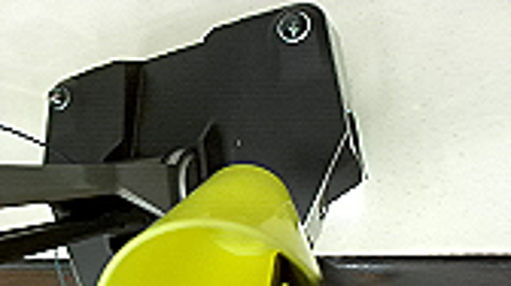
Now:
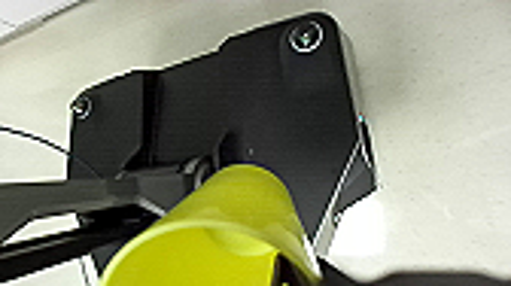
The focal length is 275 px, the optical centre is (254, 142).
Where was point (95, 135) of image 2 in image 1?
[74, 127]
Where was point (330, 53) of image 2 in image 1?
[317, 43]
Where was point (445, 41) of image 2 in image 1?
[428, 36]
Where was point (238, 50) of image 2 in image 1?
[224, 40]
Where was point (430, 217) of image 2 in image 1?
[412, 208]
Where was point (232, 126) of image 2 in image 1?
[218, 117]
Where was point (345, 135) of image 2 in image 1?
[333, 125]
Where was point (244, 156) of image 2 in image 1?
[231, 148]
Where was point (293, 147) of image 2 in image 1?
[281, 138]
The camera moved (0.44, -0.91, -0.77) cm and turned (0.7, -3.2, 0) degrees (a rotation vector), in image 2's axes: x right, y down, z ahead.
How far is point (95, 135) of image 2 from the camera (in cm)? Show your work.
Match in image 1: (74, 127)
Lens distortion: small
Corrected for the turn = (74, 127) rotated by (-0.7, 3.2, 0) degrees = (95, 131)
Shift in y = 131 − 135 = -4 px, too small to triangulate
Depth by eye ≈ 62.3 cm
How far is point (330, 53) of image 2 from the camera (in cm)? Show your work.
Match in image 1: (317, 43)
Lens distortion: small
Corrected for the turn = (317, 43) rotated by (-0.7, 3.2, 0) degrees = (333, 45)
Shift in y = 45 − 53 = -8 px, too small to triangulate
Depth by eye ≈ 45.0 cm
